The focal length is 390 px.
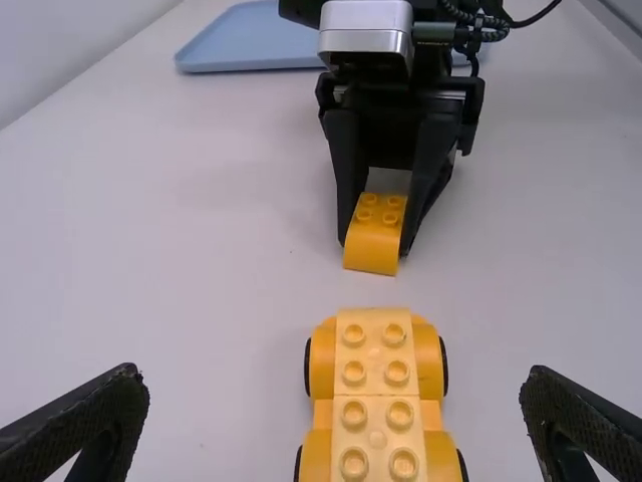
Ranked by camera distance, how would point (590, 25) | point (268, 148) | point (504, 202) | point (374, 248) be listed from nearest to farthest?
point (374, 248), point (504, 202), point (268, 148), point (590, 25)

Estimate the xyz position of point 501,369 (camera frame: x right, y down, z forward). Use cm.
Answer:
(8.3, 6.0, 18.8)

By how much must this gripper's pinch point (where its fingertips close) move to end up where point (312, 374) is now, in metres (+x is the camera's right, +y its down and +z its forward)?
(-0.008, 0.019, 0.068)

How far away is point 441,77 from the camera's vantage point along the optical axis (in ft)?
0.76

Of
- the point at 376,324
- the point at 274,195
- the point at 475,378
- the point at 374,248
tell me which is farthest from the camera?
the point at 274,195

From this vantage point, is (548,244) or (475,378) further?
(548,244)

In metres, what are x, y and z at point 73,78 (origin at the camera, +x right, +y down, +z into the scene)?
(-0.355, -0.230, 0.537)

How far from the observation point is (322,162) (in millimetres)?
324

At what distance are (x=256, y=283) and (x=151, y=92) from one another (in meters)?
0.34

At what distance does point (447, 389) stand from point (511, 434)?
0.106 feet

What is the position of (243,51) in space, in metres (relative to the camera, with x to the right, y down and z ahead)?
(-0.114, -0.254, 0.512)

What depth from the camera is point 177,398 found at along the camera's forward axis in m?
0.19

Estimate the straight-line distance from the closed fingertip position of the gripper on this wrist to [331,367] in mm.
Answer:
68

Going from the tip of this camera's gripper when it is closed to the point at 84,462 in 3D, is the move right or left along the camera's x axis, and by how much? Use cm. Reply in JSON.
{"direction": "left", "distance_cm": 5.1}

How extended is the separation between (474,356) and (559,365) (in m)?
0.04

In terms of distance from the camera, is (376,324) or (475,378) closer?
(376,324)

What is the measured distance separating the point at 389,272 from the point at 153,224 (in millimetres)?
176

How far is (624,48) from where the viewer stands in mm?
425

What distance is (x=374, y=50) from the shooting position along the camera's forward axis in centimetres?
18.1

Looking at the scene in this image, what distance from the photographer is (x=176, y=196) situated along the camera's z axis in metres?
0.31

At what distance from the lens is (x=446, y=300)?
0.714 ft

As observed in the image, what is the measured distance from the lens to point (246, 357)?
0.20 meters

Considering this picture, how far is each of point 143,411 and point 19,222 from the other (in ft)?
0.96

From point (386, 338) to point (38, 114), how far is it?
19.38 inches

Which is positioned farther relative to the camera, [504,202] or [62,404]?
[504,202]

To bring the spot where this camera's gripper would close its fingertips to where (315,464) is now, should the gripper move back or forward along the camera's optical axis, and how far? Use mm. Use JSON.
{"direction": "forward", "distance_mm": 41}

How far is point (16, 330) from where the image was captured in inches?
9.00
